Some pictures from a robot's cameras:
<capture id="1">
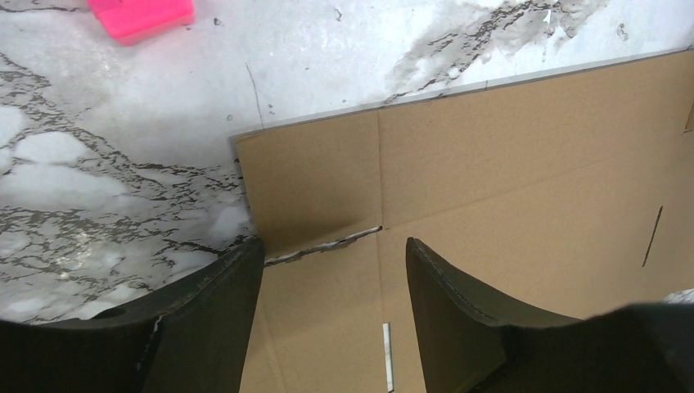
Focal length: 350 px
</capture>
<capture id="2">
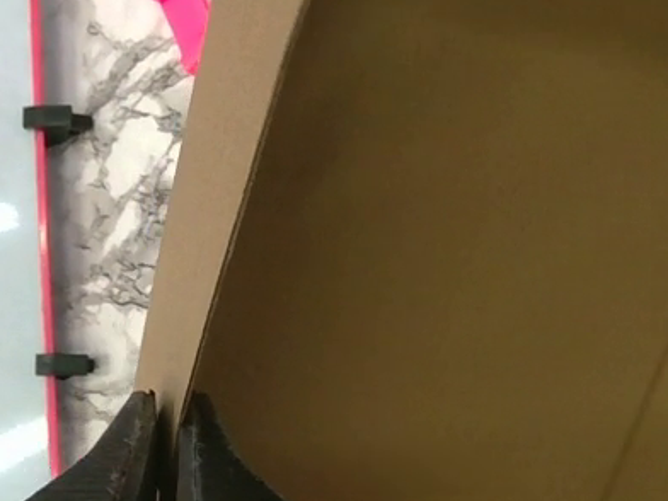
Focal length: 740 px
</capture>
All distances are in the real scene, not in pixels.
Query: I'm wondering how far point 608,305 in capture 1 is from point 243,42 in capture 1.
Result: 0.342 meters or so.
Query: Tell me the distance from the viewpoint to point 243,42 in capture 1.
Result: Roughly 0.123 meters from the viewpoint.
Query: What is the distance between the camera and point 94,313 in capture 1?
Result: That's 0.134 meters.
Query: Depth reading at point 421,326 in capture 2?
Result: Roughly 0.207 meters from the viewpoint.
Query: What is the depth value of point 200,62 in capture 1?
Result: Roughly 0.120 meters.
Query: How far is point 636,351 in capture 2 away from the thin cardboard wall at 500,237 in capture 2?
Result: About 0.067 meters.
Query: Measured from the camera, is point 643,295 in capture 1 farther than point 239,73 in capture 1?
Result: yep
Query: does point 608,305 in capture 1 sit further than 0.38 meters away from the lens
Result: nope
